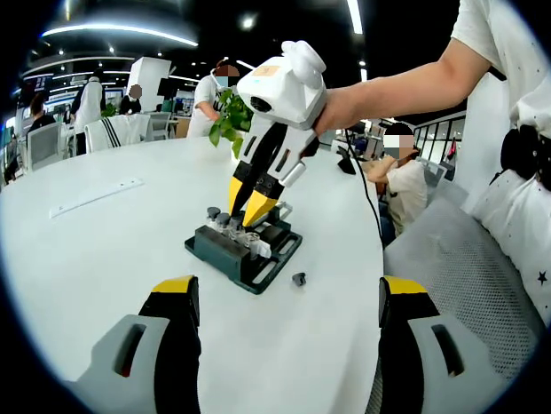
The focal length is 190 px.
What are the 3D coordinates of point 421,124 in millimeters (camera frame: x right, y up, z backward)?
(4620, 2580, -4184)

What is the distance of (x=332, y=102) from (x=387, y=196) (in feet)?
3.53

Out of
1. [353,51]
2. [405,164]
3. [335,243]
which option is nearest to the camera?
[335,243]

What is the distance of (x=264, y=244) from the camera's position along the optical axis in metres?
0.23

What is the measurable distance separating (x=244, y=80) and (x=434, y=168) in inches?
83.95

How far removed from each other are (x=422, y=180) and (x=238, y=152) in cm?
103.8

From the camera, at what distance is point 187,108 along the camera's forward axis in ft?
15.21

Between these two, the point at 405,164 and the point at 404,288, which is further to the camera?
the point at 405,164

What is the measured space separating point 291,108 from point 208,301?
0.22 meters

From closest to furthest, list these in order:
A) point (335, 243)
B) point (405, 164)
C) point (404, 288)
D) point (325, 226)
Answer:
point (404, 288) → point (335, 243) → point (325, 226) → point (405, 164)

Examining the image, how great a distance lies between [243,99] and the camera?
0.16 meters

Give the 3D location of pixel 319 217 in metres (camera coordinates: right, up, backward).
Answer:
(0.104, -0.024, -0.431)

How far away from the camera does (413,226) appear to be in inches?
11.54

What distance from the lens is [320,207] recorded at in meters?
0.49

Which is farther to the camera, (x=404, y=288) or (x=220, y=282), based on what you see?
(x=220, y=282)

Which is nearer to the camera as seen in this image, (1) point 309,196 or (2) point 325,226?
(2) point 325,226

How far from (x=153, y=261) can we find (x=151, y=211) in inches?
5.62

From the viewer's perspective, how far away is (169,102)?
3.01m

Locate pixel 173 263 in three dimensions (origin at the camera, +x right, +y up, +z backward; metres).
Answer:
(-0.140, -0.078, -0.222)

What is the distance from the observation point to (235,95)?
622 mm

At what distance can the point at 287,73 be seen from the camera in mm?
130

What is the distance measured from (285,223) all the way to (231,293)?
0.541 ft

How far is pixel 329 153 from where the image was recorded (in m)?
1.64
